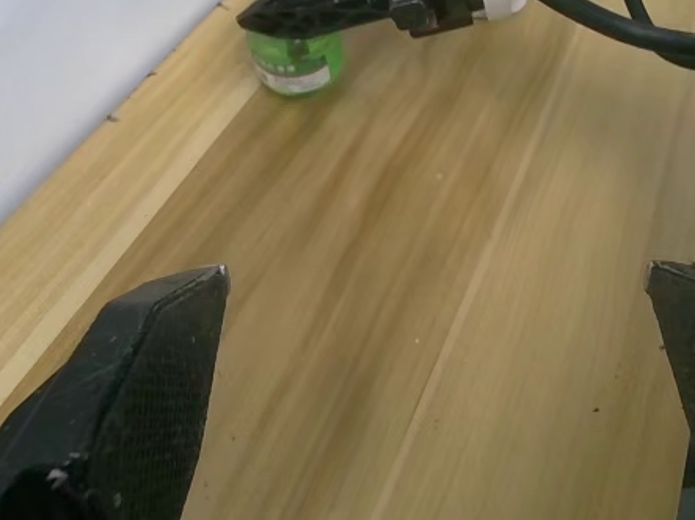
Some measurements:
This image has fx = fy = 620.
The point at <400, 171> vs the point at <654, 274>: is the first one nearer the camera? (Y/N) N.
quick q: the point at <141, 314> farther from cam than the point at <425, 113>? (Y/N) N.
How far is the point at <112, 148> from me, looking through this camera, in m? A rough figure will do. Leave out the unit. 0.31
